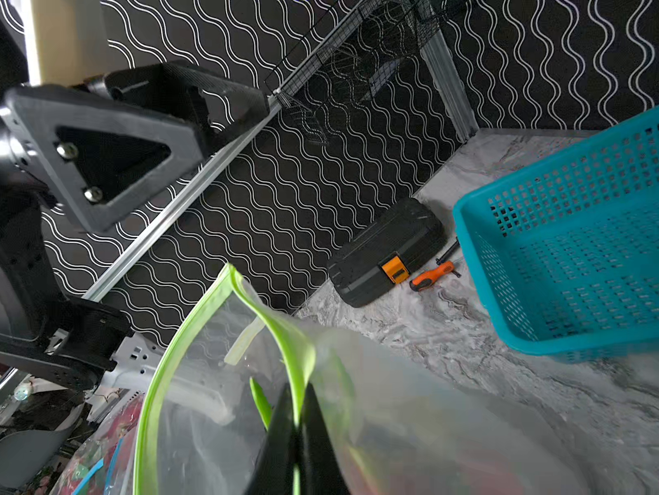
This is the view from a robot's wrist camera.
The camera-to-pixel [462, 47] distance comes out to 67cm.
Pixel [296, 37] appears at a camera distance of 58cm.
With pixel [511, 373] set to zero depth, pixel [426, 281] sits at 15cm.
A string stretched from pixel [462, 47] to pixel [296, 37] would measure 38cm.
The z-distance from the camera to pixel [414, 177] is 83cm.
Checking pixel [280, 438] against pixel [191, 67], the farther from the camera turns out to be pixel [191, 67].
